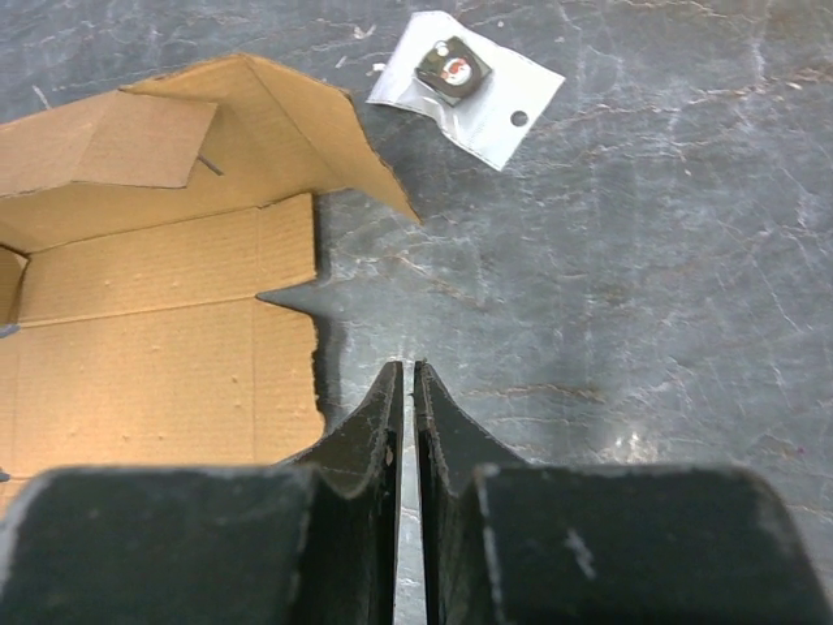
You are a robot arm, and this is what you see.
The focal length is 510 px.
width of the white packet?
Answer: 4.8 centimeters
how far the cardboard at [134, 331] from the white packet at [518, 87]
Answer: 24.2 centimeters
what is distance of the white packet to the camera
Answer: 23.4 centimeters
